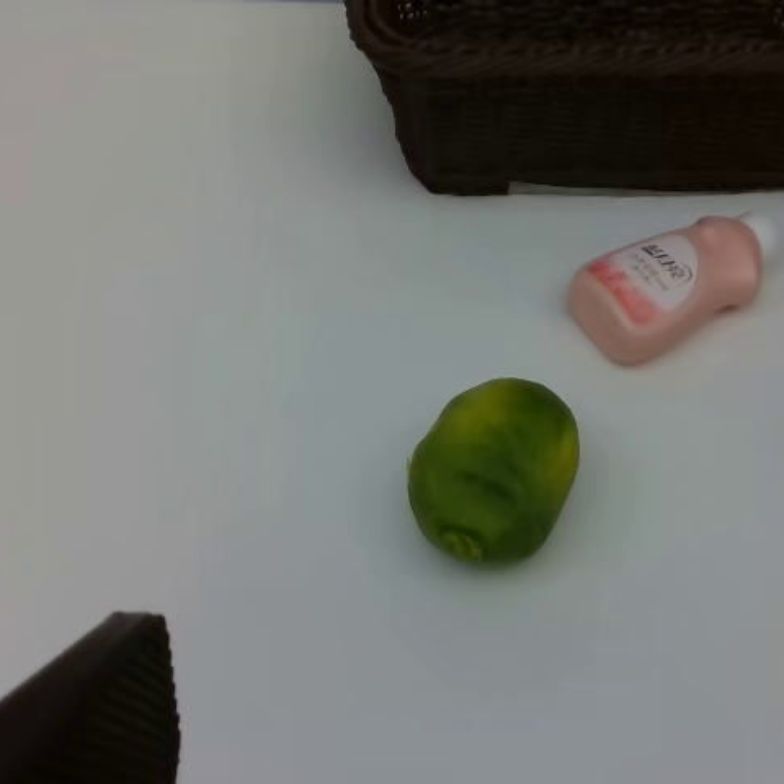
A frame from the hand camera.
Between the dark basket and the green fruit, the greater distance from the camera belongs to the dark basket.
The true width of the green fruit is 5.8 centimetres.
